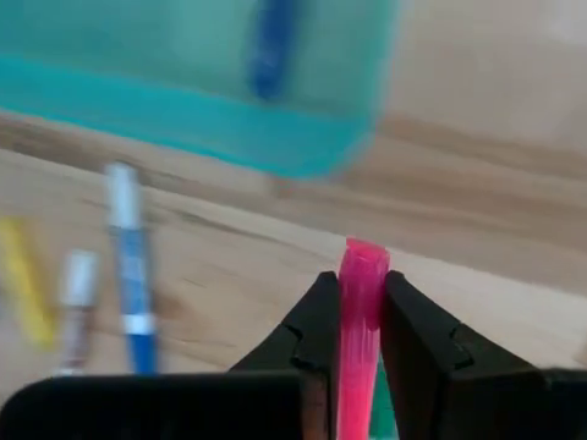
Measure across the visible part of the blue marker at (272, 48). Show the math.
Actual size ≈ 1.5 cm
Edges: (254, 45), (290, 51)
Size in the image = sqrt((290 - 254)^2 + (51 - 45)^2) = 36 px
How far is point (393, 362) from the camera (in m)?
0.09
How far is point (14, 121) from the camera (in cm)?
19.7
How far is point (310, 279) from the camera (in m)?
0.18
